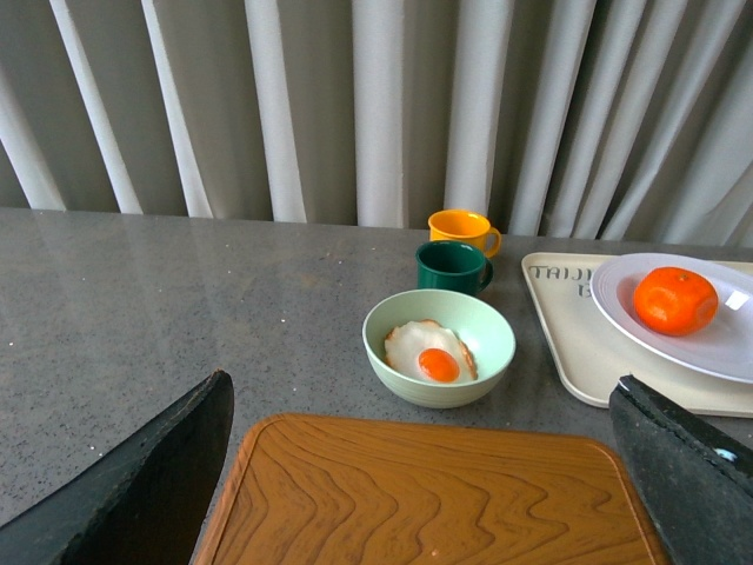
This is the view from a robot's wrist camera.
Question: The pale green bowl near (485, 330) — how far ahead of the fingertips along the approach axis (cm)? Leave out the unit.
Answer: 28.2

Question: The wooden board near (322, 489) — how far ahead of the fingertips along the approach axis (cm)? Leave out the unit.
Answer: 13.4

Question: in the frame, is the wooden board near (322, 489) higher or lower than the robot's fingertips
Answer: lower

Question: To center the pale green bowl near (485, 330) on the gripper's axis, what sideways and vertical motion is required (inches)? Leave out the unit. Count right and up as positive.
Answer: (3.7, -7.2)

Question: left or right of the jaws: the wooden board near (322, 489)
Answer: left

